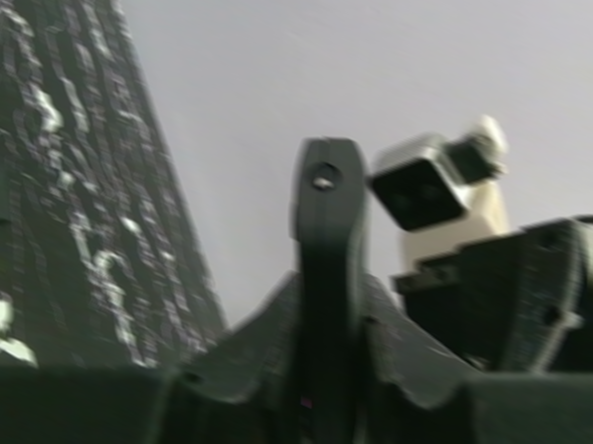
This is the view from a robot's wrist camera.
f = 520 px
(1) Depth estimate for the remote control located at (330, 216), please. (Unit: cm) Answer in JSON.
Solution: {"answer_cm": 9.0}
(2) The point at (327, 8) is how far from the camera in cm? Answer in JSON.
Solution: {"answer_cm": 74.5}
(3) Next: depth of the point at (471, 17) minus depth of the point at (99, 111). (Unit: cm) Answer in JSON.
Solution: {"answer_cm": 15.9}
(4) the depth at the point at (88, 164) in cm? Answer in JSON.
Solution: {"answer_cm": 50.6}
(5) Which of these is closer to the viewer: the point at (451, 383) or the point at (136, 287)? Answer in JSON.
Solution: {"answer": "point at (451, 383)"}
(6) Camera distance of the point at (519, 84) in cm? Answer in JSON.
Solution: {"answer_cm": 71.9}
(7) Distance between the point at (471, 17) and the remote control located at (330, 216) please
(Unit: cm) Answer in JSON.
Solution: {"answer_cm": 73.4}
